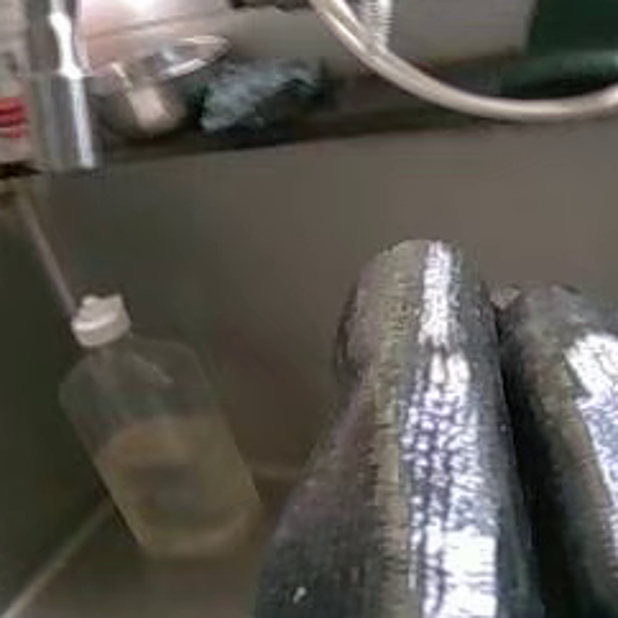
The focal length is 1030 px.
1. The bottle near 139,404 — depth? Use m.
It's 0.566 metres away.
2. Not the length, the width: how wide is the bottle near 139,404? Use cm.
8.0 centimetres, roughly.
